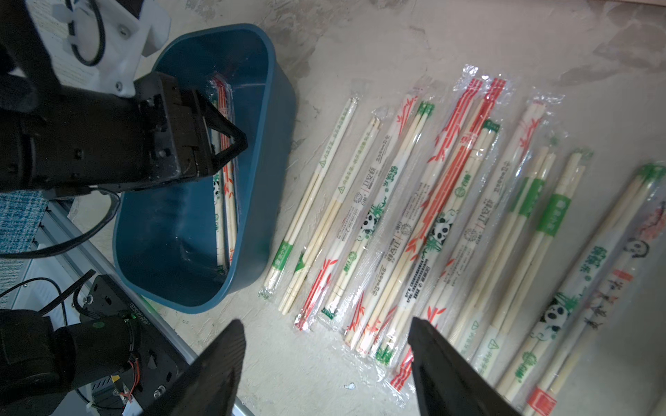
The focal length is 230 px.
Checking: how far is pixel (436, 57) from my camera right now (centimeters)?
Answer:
Approximately 21.6 centimeters.
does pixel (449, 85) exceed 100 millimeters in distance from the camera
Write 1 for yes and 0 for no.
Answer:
1
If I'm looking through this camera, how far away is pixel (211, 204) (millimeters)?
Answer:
Approximately 286 millimeters.
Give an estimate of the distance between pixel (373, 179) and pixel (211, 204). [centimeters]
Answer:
Approximately 19.9 centimeters.
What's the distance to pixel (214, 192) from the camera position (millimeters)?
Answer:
Approximately 278 millimeters.
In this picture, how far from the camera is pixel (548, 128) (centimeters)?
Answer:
Approximately 17.9 centimeters.
